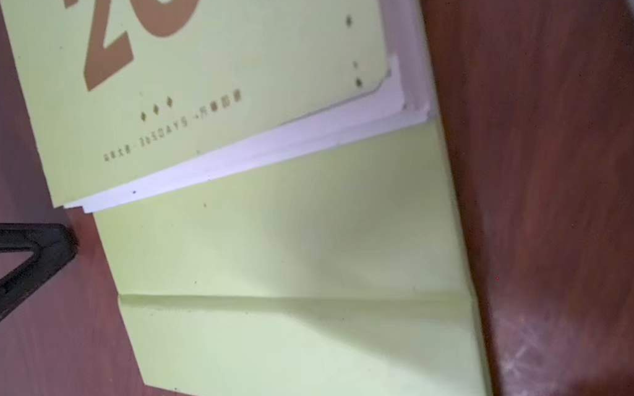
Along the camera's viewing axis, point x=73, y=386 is 24 centimeters out.
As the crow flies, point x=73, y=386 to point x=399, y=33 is 26 centimeters.
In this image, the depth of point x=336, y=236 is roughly 11 centimeters.
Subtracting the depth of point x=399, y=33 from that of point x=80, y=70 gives 7 centimeters.
